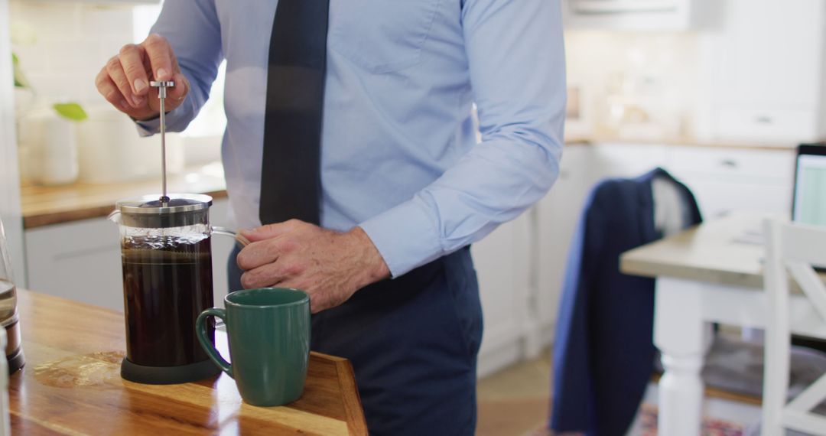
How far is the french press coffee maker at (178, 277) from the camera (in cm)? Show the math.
Endpoints: (169, 195), (184, 382)
Real size: about 17.1 cm
Size in pixels = sqrt((184 - 169)^2 + (382 - 195)^2) = 188 px
Focal length: about 880 px
Depth = focal length * real size / size in pixels = 880 * 17.1 / 188 = 80.0 cm
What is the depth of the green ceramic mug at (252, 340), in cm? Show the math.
Endpoints: (254, 288), (254, 406)
Real size: about 10.1 cm
Size in pixels = 406 - 288 = 118 px
Depth = focal length * real size / size in pixels = 880 * 10.1 / 118 = 75.3 cm
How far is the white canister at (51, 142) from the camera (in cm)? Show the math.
Endpoints: (50, 108), (50, 185)
Real size: about 19.9 cm
Size in pixels = 185 - 108 = 77 px
Depth = focal length * real size / size in pixels = 880 * 19.9 / 77 = 227.4 cm
